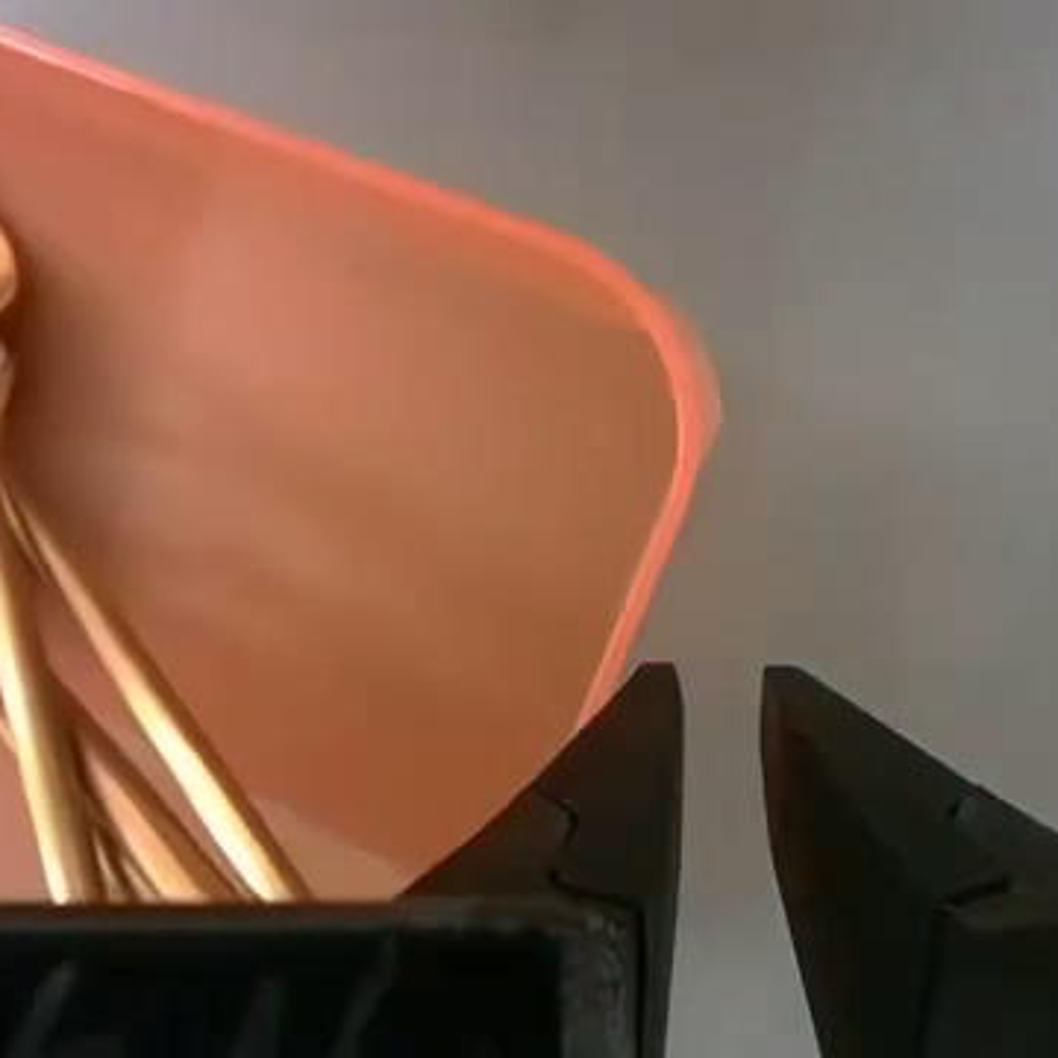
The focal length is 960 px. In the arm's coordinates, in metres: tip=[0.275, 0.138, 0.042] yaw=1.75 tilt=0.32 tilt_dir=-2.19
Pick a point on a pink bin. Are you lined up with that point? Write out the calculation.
Pink bin: at (368, 412)
Spot straight below the gripper: (763, 620)
Offset right in the image ≈ -0.062 m
Offset up in the image ≈ 0.034 m
Image right, in the arm's axes = (cos(yaw), sin(yaw)) = (cos(1.75), sin(1.75)) = (-0.178, 0.984)
Image up, in the arm's axes = (-sin(yaw), cos(yaw)) = (-0.984, -0.178)
Move = offset right × image right + offset up × image up = -0.062 × (-0.178, 0.984) + 0.034 × (-0.984, -0.178) = (-0.022, -0.067) m
Target = tip + move = (0.275, 0.138) + (-0.022, -0.067) = (0.253, 0.071) m
Length of the move = √((-0.022)² + (-0.067)²) = 0.071 m
Lined up (within 0.02 m)? 0.071 ≥ 0.02, so no
